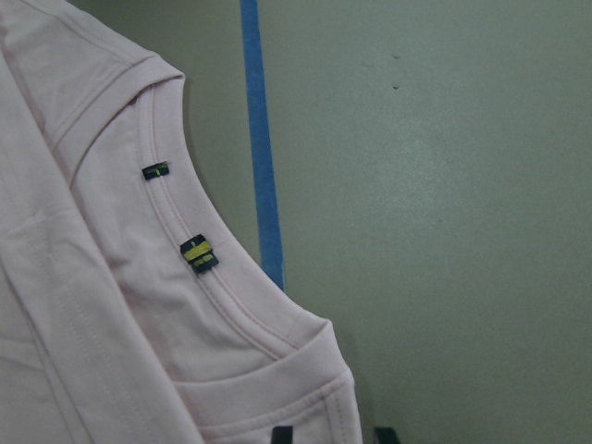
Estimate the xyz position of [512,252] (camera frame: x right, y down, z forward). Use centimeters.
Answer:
(9.6, 1.4, 19.0)

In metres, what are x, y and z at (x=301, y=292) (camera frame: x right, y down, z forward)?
(0.002, 0.032, 0.187)

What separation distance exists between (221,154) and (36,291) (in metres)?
0.10

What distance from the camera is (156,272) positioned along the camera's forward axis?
19.1 cm

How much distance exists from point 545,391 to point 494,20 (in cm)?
20.0

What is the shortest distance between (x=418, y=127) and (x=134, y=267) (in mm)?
154

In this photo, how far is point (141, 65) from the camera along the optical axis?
240mm

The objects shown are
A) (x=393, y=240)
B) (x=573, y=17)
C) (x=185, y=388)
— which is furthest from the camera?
(x=573, y=17)

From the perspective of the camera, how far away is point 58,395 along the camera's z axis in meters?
0.17

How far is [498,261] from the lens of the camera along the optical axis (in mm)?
189

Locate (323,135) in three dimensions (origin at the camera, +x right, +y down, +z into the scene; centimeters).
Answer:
(1.3, -4.4, 21.9)

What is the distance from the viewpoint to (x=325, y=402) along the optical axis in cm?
16.7

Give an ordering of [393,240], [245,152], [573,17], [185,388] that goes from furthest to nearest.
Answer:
[573,17] > [245,152] > [393,240] > [185,388]

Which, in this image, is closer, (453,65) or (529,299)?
(529,299)

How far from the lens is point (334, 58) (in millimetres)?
239

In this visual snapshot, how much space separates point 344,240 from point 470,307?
0.06 meters

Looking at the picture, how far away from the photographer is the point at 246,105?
0.23m

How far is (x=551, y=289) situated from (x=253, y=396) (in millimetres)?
133

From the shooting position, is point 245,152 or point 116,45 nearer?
point 245,152

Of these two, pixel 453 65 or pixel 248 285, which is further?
pixel 453 65

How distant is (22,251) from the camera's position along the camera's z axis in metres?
0.20

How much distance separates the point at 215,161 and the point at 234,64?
0.06 meters

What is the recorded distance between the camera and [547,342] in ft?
0.57
